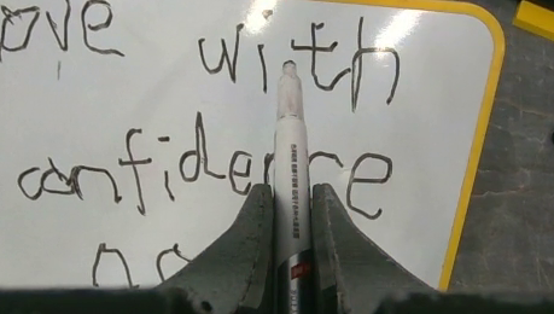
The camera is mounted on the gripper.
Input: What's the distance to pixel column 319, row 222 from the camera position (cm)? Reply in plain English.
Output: Pixel column 319, row 222 sits 10.9 centimeters from the camera.
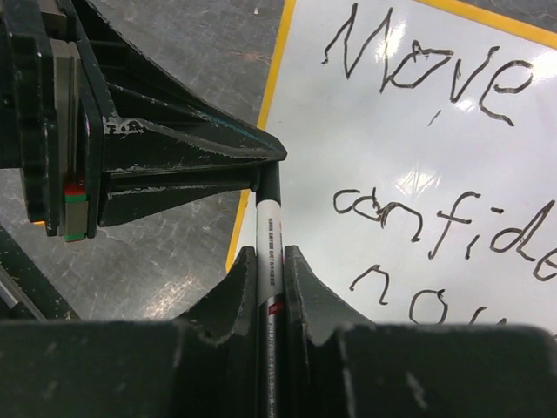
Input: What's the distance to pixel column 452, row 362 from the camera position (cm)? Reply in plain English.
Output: Pixel column 452, row 362 sits 3.1 centimeters from the camera.
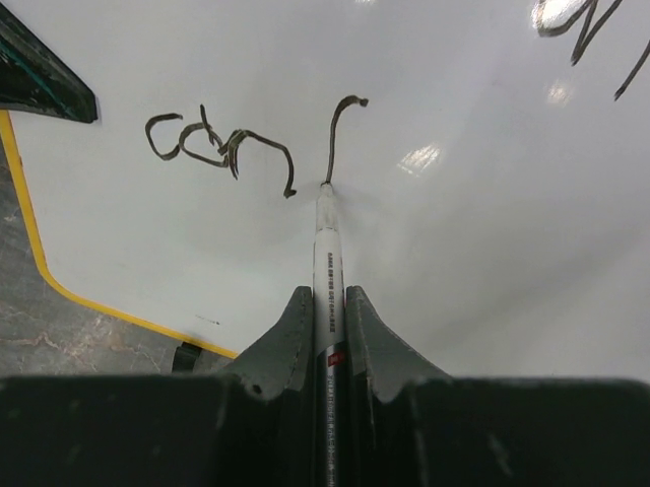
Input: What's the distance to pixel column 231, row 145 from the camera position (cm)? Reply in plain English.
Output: Pixel column 231, row 145 sits 17.7 centimeters from the camera.
